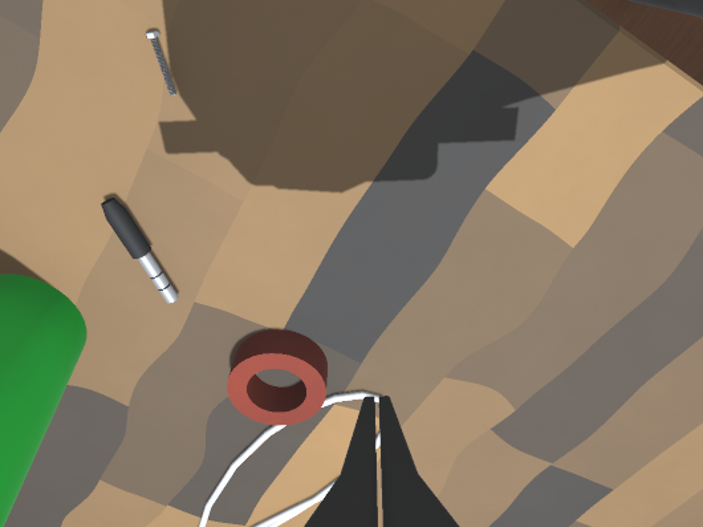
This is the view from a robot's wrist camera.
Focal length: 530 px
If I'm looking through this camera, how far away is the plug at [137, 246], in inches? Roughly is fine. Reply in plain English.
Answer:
The camera is 10 inches from the plug at [137, 246].
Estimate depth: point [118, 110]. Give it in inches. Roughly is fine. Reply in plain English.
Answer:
Roughly 9 inches from the viewpoint.
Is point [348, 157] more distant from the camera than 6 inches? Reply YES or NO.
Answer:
YES
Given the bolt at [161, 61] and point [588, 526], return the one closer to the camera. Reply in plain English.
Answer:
The bolt at [161, 61], by the look of it.
